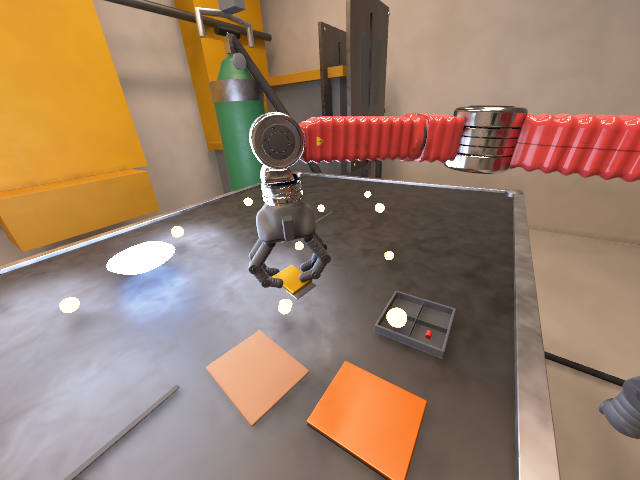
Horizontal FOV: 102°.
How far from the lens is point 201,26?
1762mm

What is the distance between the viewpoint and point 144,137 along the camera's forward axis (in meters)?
2.892

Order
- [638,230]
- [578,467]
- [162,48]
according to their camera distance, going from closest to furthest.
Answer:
[578,467], [638,230], [162,48]

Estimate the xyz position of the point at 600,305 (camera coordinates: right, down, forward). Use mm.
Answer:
(1892, 442, 1762)

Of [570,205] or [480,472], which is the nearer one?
[480,472]

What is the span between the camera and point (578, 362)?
139.1cm

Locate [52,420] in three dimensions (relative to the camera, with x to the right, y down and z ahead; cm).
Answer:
(-41.5, 28.0, 40.5)

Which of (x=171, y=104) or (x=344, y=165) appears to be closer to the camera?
(x=344, y=165)

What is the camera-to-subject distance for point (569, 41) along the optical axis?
219.6 cm

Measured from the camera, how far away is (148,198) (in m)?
2.270

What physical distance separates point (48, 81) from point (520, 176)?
13.581 feet

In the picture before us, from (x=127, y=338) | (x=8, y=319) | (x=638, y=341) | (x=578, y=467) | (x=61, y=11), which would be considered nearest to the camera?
(x=127, y=338)

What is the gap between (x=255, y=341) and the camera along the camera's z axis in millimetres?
521

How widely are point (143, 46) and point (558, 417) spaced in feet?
14.175

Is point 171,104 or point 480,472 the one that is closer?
point 480,472

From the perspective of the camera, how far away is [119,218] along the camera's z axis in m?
2.119

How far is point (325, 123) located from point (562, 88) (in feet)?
10.335

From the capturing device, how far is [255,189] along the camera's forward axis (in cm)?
162.4

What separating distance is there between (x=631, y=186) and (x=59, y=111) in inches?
186.49

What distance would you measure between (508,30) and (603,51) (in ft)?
2.427

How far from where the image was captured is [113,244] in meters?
0.990

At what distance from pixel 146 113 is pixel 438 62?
3.177m

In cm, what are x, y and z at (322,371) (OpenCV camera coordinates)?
(0.4, 23.0, 45.7)
